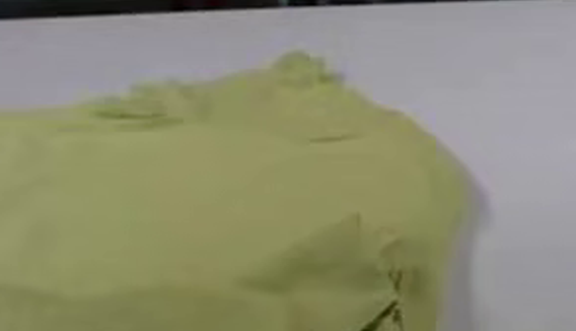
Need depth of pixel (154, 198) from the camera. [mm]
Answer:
Looks like 386 millimeters.
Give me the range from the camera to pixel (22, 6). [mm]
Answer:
Maybe 1525 millimeters.
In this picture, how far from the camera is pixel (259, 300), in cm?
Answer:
It's roughly 27.5 centimeters from the lens.
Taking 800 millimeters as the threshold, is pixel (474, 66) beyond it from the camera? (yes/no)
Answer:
no
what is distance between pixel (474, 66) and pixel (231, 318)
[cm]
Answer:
Approximately 34.9 centimeters.
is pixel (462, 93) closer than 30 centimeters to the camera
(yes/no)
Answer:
no
